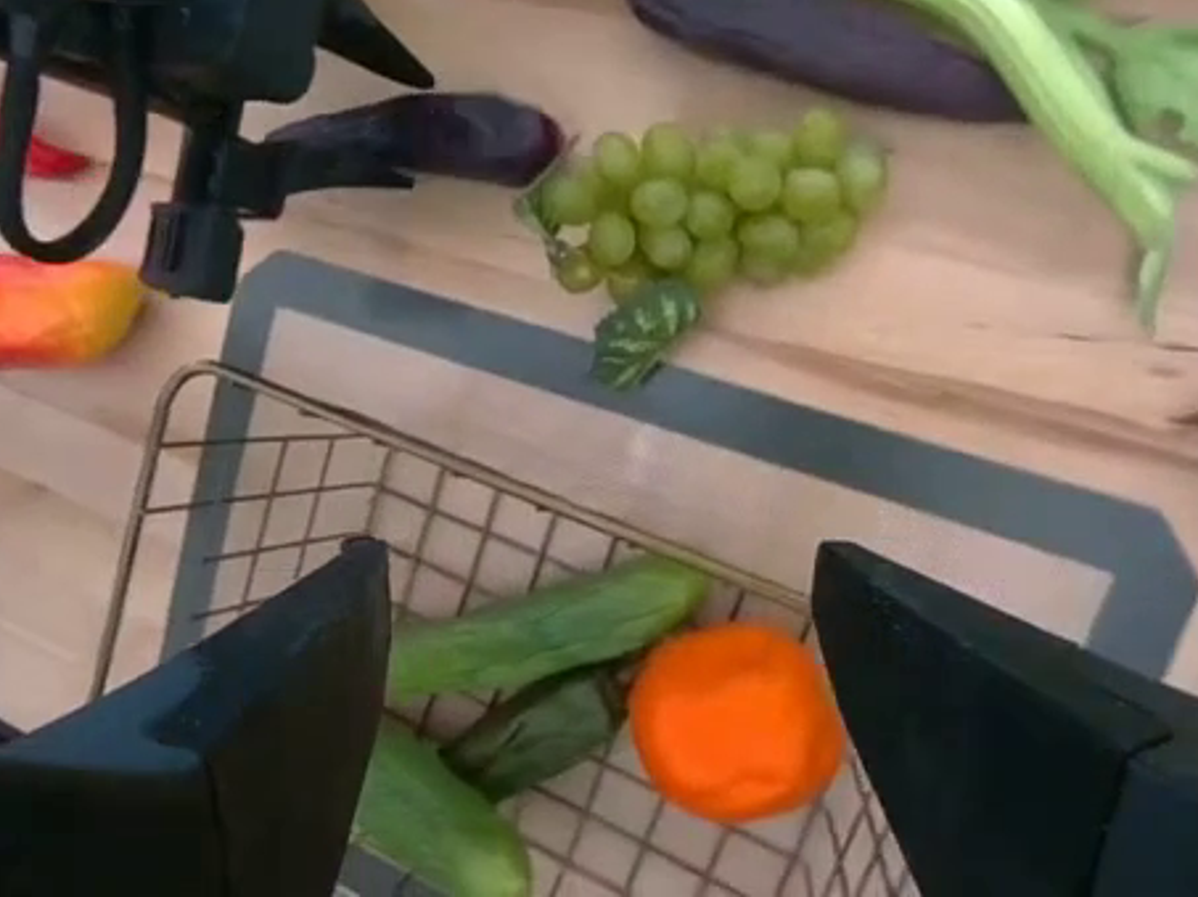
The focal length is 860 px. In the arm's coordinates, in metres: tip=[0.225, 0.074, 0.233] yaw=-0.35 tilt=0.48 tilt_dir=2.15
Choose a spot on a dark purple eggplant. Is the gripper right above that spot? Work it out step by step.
Dark purple eggplant: at (477, 138)
Going straight down, the gripper lands at: (805, 430)
Offset right in the picture ~ -0.129 m
Offset up in the picture ~ 0.117 m
Picture right, in the arm's axes = (cos(yaw), sin(yaw)) = (cos(-0.35), sin(-0.35)) = (0.939, -0.343)
Picture up, in the arm's axes = (-sin(yaw), cos(yaw)) = (0.343, 0.939)
Move = offset right * picture right + offset up * picture up = -0.129 * (0.939, -0.343) + 0.117 * (0.343, 0.939) = (-0.081, 0.154) m
Goal = tip + move = (0.225, 0.074) + (-0.081, 0.154) = (0.144, 0.228) m
Length of the move = sqrt((-0.081)**2 + 0.154**2) = 0.174 m
Lined up (within 0.02 m)? 0.174 >= 0.02, so no
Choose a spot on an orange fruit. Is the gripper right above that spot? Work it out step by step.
Orange fruit: at (731, 702)
Going straight down, the gripper lands at: (805, 430)
Offset right in the picture ~ -0.016 m
Offset up in the picture ~ -0.088 m
Picture right, in the arm's axes = (cos(yaw), sin(yaw)) = (cos(-0.35), sin(-0.35)) = (0.939, -0.343)
Picture up, in the arm's axes = (-sin(yaw), cos(yaw)) = (0.343, 0.939)
Move = offset right * picture right + offset up * picture up = -0.016 * (0.939, -0.343) + (-0.088) * (0.343, 0.939) = (-0.045, -0.077) m
Goal = tip + move = (0.225, 0.074) + (-0.045, -0.077) = (0.180, -0.003) m
Length of the move = sqrt((-0.045)**2 + (-0.077)**2) = 0.089 m
Lined up (within 0.02 m)? 0.089 >= 0.02, so no
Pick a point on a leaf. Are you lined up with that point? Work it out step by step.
Leaf: at (1194, 93)
Going straight down, the gripper lands at: (805, 430)
Offset right in the picture ~ 0.121 m
Offset up in the picture ~ 0.115 m
Picture right, in the arm's axes = (cos(yaw), sin(yaw)) = (cos(-0.35), sin(-0.35)) = (0.939, -0.343)
Picture up, in the arm's axes = (-sin(yaw), cos(yaw)) = (0.343, 0.939)
Move = offset right * picture right + offset up * picture up = 0.121 * (0.939, -0.343) + 0.115 * (0.343, 0.939) = (0.153, 0.066) m
Goal = tip + move = (0.225, 0.074) + (0.153, 0.066) = (0.378, 0.140) m
Length of the move = sqrt(0.153**2 + 0.066**2) = 0.167 m
Lined up (within 0.02 m)? 0.167 >= 0.02, so no
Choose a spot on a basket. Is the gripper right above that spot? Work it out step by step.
Basket: at (318, 477)
Going straight down, the gripper lands at: (805, 430)
Offset right in the picture ~ -0.227 m
Offset up in the picture ~ -0.029 m
Picture right, in the arm's axes = (cos(yaw), sin(yaw)) = (cos(-0.35), sin(-0.35)) = (0.939, -0.343)
Picture up, in the arm's axes = (-sin(yaw), cos(yaw)) = (0.343, 0.939)
Move = offset right * picture right + offset up * picture up = -0.227 * (0.939, -0.343) + (-0.029) * (0.343, 0.939) = (-0.223, 0.051) m
Goal = tip + move = (0.225, 0.074) + (-0.223, 0.051) = (0.002, 0.125) m
Length of the move = sqrt((-0.223)**2 + 0.051**2) = 0.229 m
Lined up (within 0.02 m)? 0.229 >= 0.02, so no
